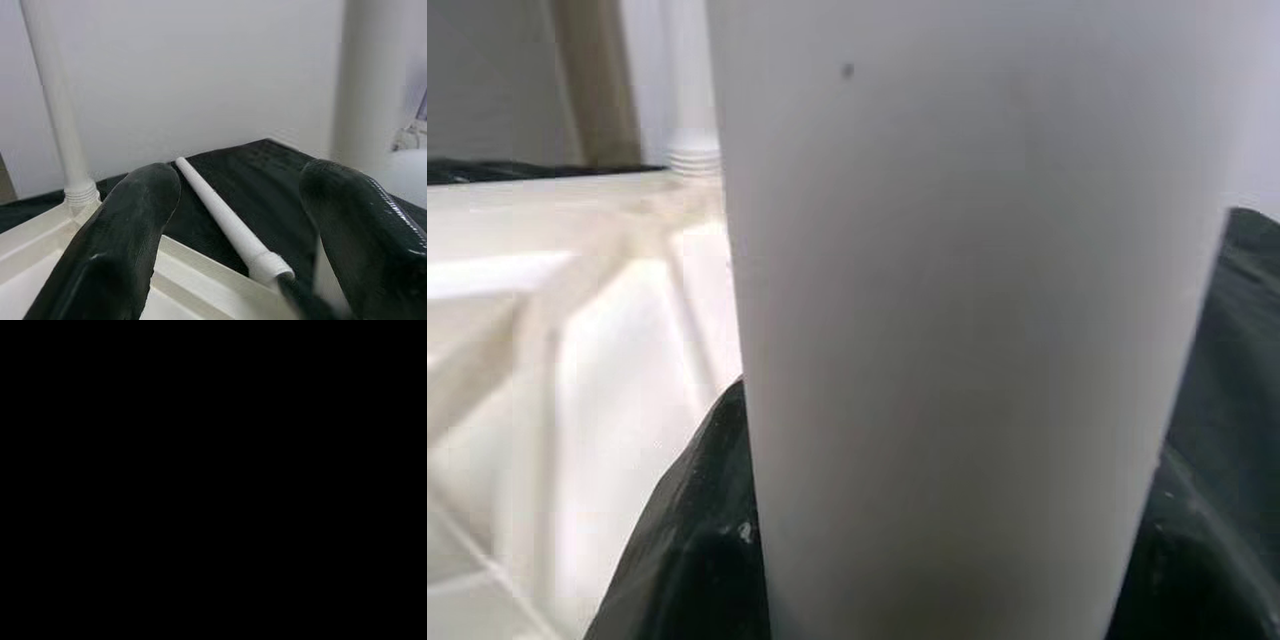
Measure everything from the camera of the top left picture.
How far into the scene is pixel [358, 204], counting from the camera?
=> Approximately 6.8cm.
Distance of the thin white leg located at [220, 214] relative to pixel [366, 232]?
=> It's about 34.6cm.
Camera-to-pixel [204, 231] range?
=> Roughly 40.4cm from the viewpoint.
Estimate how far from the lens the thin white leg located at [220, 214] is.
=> Roughly 40.0cm.
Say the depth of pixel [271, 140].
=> Approximately 79.3cm.
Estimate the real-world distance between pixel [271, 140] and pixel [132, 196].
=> The distance is about 74.6cm.
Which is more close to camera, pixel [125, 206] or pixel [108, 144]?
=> Looks like pixel [125, 206].
